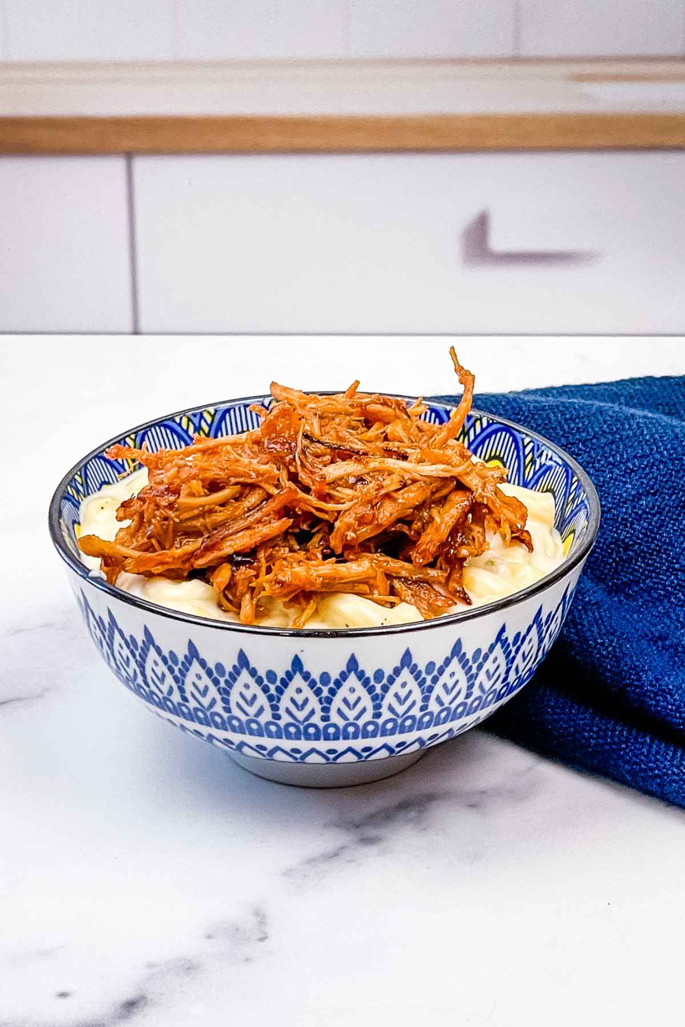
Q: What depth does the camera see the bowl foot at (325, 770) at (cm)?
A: 49.5
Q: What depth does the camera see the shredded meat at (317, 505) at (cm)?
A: 48.5
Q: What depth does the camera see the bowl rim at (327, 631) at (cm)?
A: 43.8
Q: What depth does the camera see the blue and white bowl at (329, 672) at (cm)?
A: 44.6
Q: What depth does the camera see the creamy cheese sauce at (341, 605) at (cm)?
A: 47.3
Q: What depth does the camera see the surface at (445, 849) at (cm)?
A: 47.8
